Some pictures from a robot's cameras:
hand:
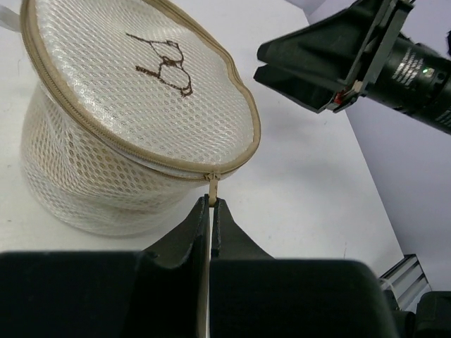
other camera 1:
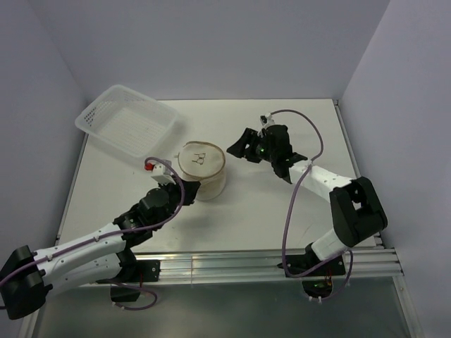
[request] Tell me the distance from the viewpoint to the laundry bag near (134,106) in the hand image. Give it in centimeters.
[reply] 14.6 cm
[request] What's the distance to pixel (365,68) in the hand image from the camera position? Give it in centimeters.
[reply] 22.6 cm
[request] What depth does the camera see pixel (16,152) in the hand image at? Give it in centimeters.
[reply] 24.5 cm
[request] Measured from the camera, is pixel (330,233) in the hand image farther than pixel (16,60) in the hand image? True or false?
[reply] true
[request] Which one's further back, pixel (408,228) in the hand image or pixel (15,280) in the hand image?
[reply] pixel (408,228) in the hand image
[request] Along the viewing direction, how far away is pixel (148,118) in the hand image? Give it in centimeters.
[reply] 14.9 cm
